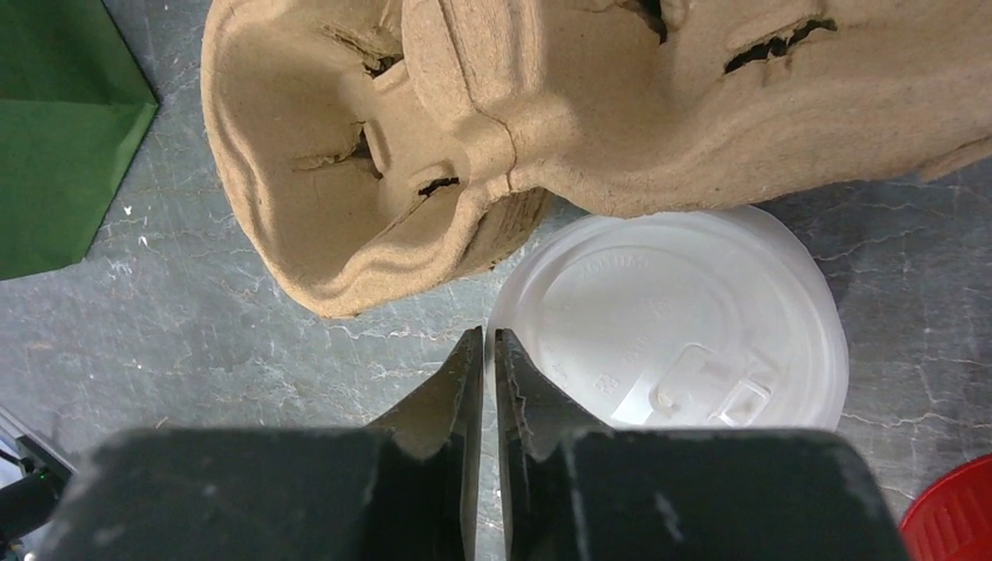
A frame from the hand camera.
Depth-wise, along the approach, the green paper bag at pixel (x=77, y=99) lies in front of the fingers by 16.6cm.
The lateral offset of the green paper bag from the gripper fingertips is 22.3cm left.
